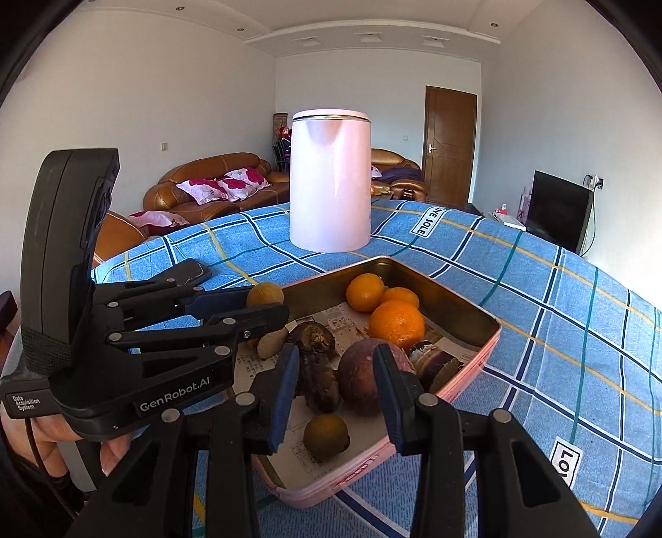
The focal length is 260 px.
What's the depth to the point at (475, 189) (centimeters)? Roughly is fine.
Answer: 361 cm
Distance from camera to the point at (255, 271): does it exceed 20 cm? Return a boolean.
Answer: true
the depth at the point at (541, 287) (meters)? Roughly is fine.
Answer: 0.27 m
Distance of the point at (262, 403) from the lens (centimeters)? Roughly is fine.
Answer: 8 cm
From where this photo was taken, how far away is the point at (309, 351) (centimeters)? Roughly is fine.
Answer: 19 cm
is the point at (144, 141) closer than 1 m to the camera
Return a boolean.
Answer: false
